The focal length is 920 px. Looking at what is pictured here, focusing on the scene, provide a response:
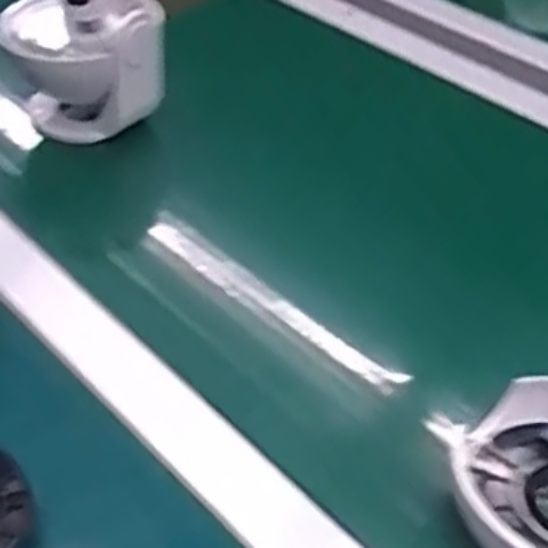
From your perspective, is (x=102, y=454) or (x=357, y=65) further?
(x=357, y=65)

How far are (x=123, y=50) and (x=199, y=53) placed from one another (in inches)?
3.27

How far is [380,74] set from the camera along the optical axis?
790 mm

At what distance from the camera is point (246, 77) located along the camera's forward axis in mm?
738

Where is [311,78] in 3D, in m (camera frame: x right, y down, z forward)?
(0.029, -0.157, 0.758)

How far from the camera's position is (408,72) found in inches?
31.41

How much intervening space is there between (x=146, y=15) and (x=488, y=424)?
37.2 cm

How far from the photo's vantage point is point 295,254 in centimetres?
83.8

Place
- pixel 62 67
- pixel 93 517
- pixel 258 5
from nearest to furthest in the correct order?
pixel 93 517, pixel 62 67, pixel 258 5

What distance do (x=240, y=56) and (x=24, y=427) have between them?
38.0 centimetres

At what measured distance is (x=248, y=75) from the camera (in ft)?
2.423

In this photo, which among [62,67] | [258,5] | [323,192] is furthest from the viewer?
[323,192]

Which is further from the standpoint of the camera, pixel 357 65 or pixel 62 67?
pixel 357 65

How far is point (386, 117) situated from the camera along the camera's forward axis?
808mm

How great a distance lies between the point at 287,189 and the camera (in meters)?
0.803

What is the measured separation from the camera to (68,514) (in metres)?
0.422

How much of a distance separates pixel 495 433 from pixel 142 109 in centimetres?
37.4

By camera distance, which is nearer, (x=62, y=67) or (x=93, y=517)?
(x=93, y=517)

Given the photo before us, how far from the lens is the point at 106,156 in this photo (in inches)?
28.28

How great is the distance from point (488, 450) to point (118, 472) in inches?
7.29

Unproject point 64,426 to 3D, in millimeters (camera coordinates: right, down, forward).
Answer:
(-107, 77, 456)

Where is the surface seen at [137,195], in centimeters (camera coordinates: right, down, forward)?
(-11.3, -6.5, 75.8)

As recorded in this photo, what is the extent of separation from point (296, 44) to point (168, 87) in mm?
114
